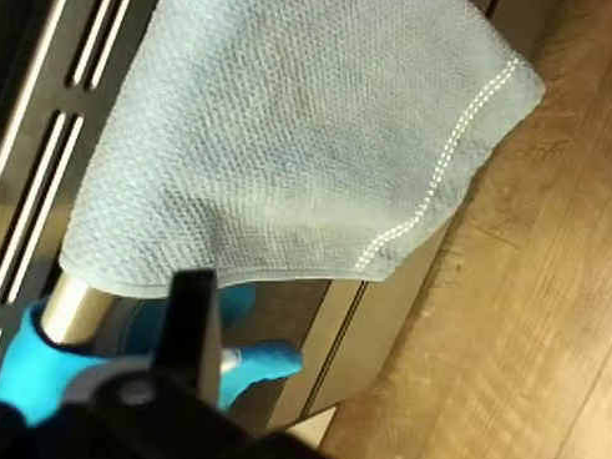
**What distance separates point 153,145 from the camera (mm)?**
403 millimetres

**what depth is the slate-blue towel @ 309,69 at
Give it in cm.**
44.5 centimetres

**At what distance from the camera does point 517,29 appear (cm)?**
106.3 centimetres

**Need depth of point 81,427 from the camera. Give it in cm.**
11.6 centimetres

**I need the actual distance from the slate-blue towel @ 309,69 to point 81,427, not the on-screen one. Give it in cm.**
34.6 centimetres

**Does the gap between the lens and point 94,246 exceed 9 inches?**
yes

